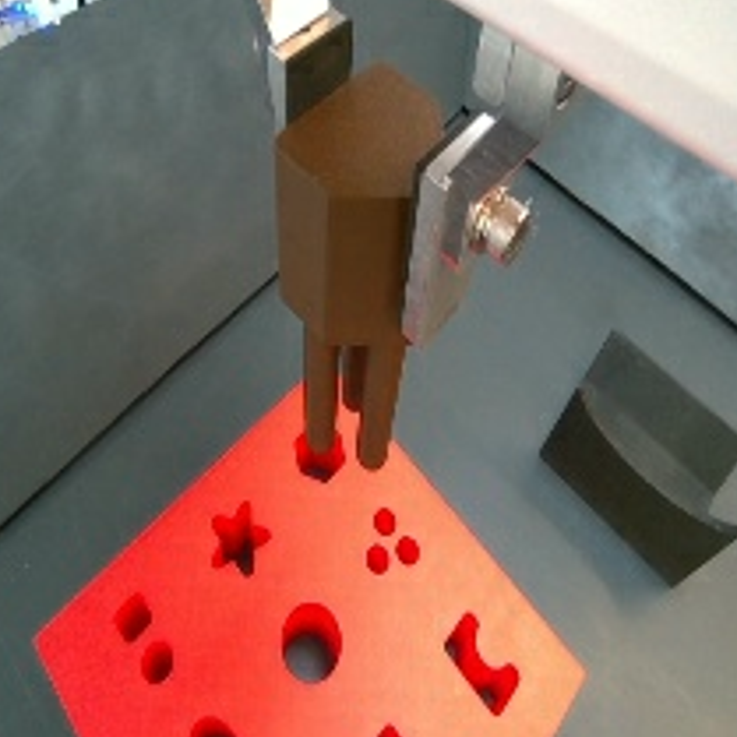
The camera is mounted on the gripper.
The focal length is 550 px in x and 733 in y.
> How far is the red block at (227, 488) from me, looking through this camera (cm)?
36 cm from the camera.
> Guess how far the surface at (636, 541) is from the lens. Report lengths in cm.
Close to 43 cm.
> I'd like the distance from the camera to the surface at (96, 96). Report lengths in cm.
About 39 cm.
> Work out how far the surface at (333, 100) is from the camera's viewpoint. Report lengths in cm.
Approximately 14 cm.
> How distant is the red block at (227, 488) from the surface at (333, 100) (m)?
About 0.25 m, straight-line.
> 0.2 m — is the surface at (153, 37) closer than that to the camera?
No.
